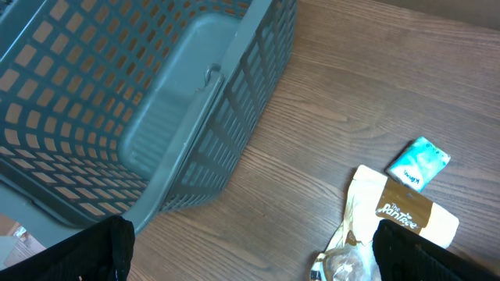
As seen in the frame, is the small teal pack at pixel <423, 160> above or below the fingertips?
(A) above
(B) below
A
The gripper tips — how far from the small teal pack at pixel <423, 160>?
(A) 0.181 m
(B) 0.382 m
B
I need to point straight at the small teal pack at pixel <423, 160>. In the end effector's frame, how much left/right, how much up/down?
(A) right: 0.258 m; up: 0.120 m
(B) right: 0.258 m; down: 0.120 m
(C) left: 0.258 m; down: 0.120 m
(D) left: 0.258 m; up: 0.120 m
B
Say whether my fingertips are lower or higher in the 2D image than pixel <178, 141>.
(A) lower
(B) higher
A
